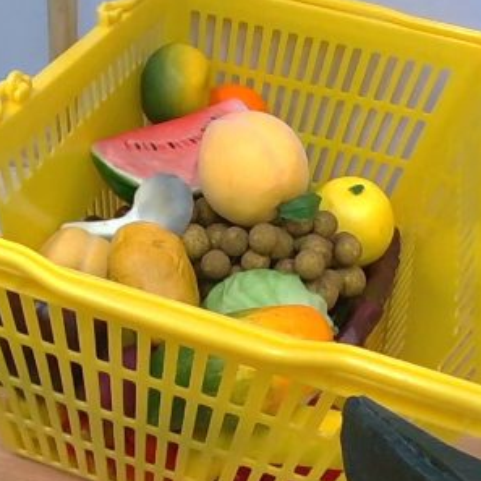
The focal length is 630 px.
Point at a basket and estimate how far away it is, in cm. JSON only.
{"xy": [399, 99], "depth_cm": 59.5}
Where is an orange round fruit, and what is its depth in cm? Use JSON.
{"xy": [225, 91], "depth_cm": 59.3}
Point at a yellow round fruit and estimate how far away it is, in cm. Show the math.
Position in the image: (363, 211)
Endpoints: (338, 178), (385, 250)
Size in the image = sqrt((385 - 338)**2 + (250 - 178)**2) = 86 px
Actual size ~ 7.6 cm
Depth = focal length * actual size / size in the image = 630 * 7.6 / 86 = 55.7 cm
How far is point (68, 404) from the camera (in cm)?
38.7
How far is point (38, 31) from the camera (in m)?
0.661
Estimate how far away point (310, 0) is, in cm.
56.8
